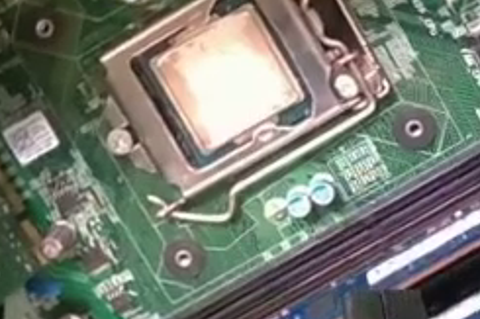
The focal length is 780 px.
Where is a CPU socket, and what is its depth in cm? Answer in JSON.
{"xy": [261, 71], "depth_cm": 21.0}
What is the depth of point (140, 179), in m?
0.218
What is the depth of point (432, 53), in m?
0.214
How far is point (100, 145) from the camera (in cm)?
21.8
